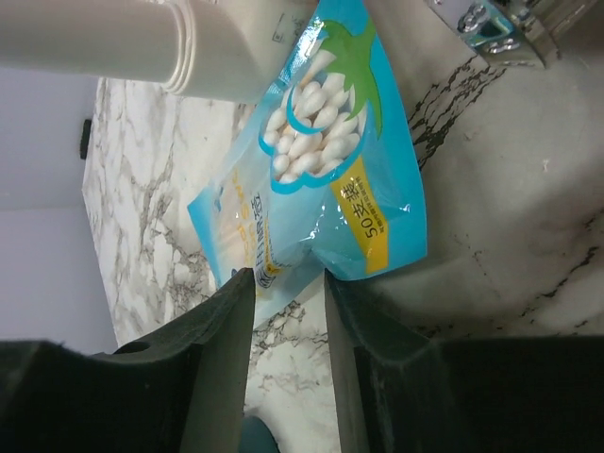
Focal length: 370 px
i need the depth for the point at (x=260, y=68)
I need it in cm. Return JSON.
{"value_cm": 14}
Estimate the camera's range to the point at (x=574, y=136). I need it in cm. Return JSON.
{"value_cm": 8}
Would you say the point at (x=509, y=201) or the packet at (x=321, y=160) is farther from the camera? Return JSON.
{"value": "packet at (x=321, y=160)"}
The point at (x=287, y=114) or the pipe at (x=141, y=38), which one's closer? Return JSON.
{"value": "pipe at (x=141, y=38)"}
